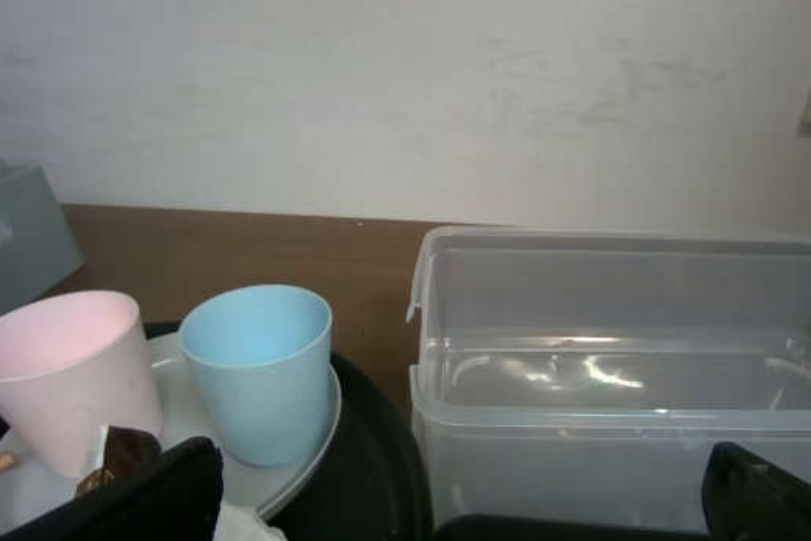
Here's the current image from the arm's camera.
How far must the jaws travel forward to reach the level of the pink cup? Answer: Approximately 12.9 centimeters.
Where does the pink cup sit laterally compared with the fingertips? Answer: Left by 18.8 centimeters.
